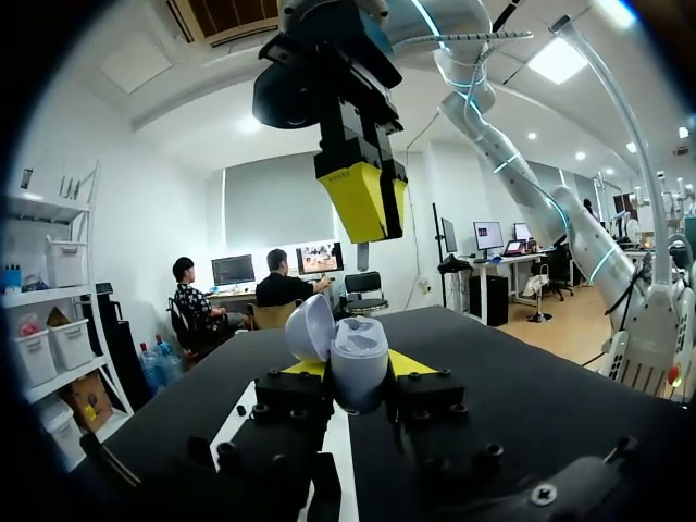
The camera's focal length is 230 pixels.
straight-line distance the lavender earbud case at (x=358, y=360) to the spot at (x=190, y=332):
2124 mm.
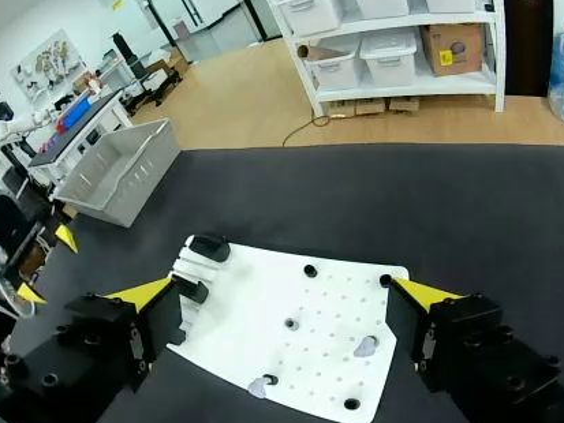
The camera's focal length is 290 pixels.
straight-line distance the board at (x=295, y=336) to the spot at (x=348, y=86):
1587 mm.
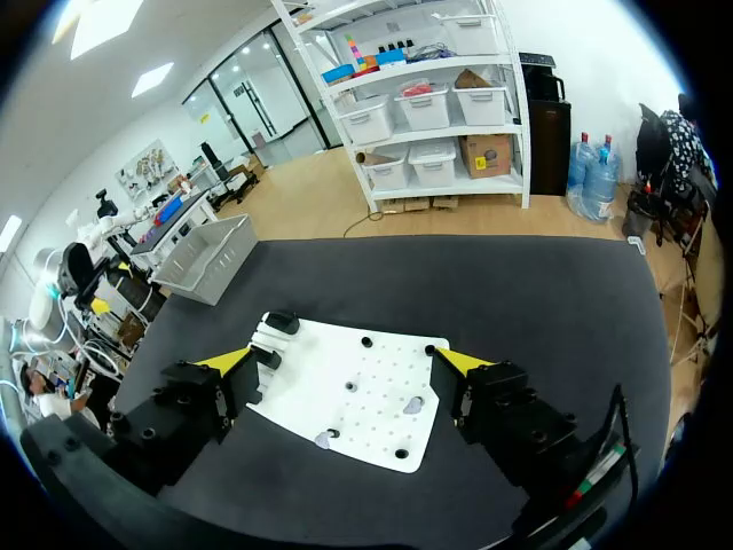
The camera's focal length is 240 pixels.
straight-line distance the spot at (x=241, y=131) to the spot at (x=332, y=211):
3166 mm.
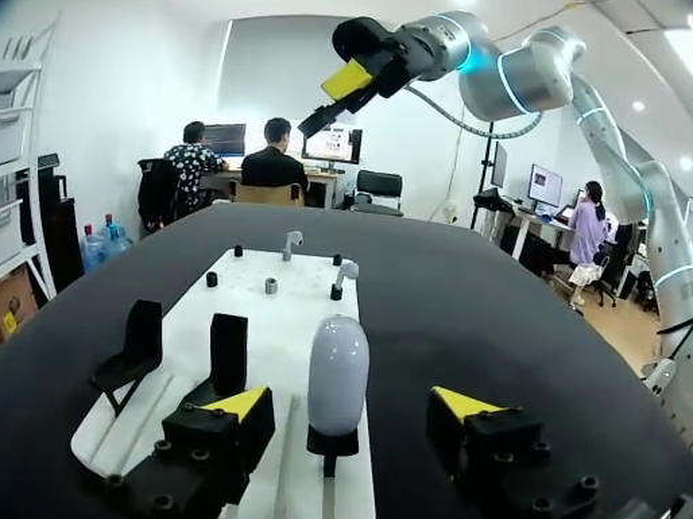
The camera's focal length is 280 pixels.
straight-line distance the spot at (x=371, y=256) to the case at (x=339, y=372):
303 mm.
